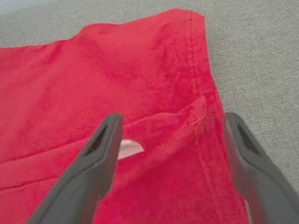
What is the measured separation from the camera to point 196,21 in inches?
8.42

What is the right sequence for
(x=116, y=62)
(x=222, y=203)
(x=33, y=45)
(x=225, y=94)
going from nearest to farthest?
1. (x=222, y=203)
2. (x=225, y=94)
3. (x=116, y=62)
4. (x=33, y=45)

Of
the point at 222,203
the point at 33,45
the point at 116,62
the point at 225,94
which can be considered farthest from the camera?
the point at 33,45

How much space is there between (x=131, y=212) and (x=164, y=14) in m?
0.161

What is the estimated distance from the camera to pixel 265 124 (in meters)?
0.184

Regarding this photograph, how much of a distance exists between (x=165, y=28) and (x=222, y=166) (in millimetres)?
122

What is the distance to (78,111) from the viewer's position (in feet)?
0.736

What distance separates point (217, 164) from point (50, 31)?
245 mm

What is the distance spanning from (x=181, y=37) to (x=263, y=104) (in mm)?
86

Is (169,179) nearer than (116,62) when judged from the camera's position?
Yes

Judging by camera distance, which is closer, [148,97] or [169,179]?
[169,179]

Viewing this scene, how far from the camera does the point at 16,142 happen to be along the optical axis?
22.5 cm

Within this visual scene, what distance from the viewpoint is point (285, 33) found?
0.716 feet

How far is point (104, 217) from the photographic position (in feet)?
0.587

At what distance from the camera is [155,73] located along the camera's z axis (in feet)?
0.680

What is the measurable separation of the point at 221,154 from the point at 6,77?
0.220 m

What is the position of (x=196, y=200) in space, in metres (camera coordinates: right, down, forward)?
(0.030, 0.056, 0.167)

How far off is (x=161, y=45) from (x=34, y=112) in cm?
12.4

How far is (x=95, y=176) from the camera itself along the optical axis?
8.2 centimetres

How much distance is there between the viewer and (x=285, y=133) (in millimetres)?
178

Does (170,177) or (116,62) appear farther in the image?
(116,62)

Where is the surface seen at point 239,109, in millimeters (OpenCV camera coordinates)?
(70, -2, 194)

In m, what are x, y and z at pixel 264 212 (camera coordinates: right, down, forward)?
(0.030, 0.026, 0.066)
